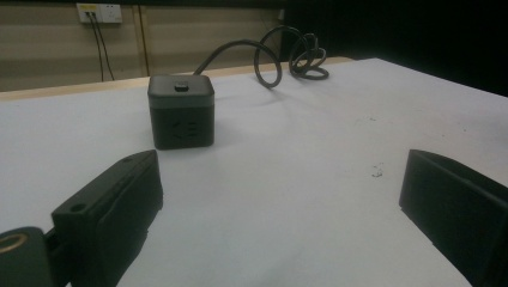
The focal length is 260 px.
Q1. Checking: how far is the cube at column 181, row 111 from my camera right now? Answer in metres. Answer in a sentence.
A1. From where the picture was taken, the cube at column 181, row 111 is about 0.238 m away.

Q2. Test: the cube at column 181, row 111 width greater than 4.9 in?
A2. no

